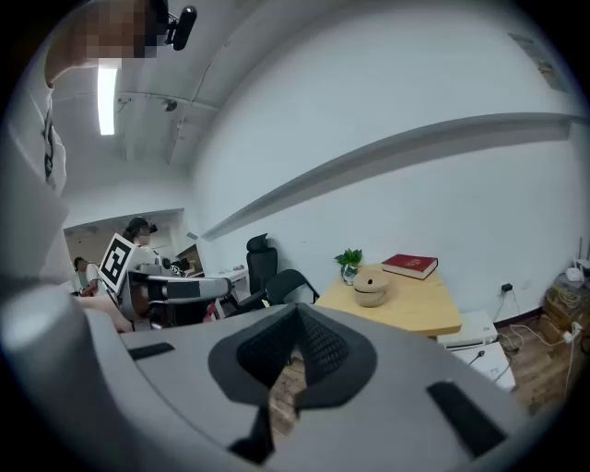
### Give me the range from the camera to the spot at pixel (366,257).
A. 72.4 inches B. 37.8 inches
B

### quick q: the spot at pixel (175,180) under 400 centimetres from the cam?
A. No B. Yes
B

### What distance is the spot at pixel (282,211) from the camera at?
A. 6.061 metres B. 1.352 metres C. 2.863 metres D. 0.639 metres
B

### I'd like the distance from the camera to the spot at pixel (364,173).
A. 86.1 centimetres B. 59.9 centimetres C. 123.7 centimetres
A

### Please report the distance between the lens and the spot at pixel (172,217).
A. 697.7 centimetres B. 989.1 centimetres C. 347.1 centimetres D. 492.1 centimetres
C

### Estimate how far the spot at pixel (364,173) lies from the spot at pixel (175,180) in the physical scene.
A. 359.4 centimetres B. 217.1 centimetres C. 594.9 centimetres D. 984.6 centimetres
A

